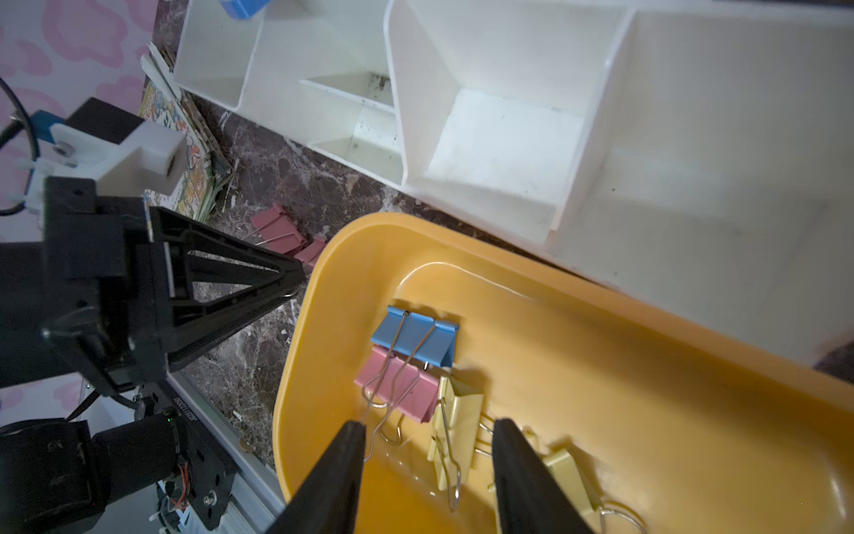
Query: How far forward of the tool tip is the blue clip at (434, 353), along the tool axis, in centimetres? No need to be exact.
Result: Approx. 7 cm.
Query: Is the gripper's aim off the blue clip at (434, 353) by no more than 1 cm? Yes or no?
Result: no
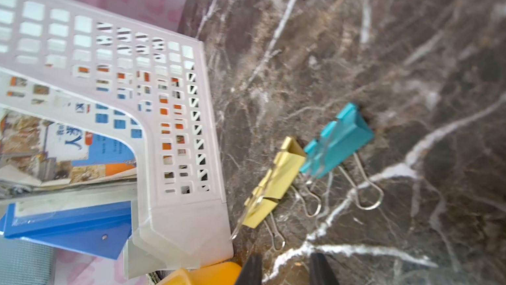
Query: How far forward of the tool tip is the yellow clip at (274, 185), along the tool axis, in centimetres? No need to be exact.
Result: Approx. 9 cm.
Query: Is the gripper's aim off the teal clip at (346, 134) by no more than 2 cm? Yes or no?
Result: no
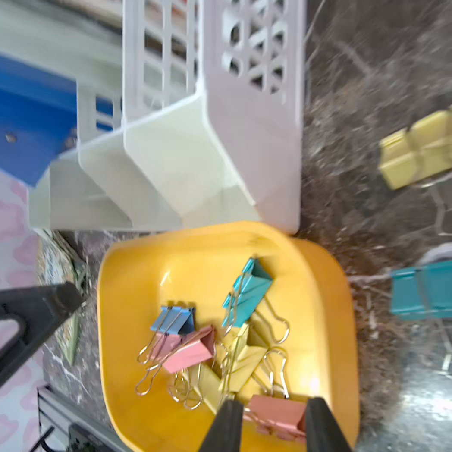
Query: How far forward of the tool tip is the blue clip at (253, 281), along the tool axis, in centimetres? No need to be exact.
Result: Approx. 13 cm.
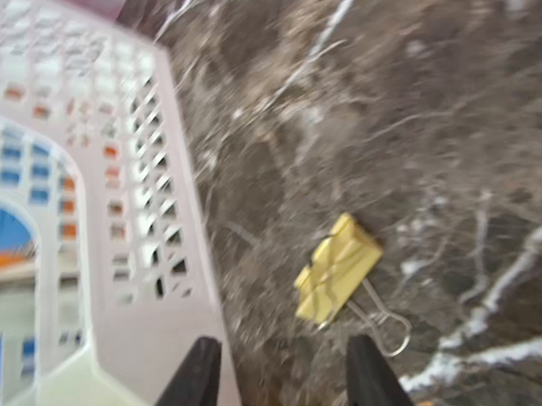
Query: How far forward of the tool tip is the yellow clip at (346, 253), along the tool axis, in centimetres? No need to be exact.
Result: Approx. 7 cm.
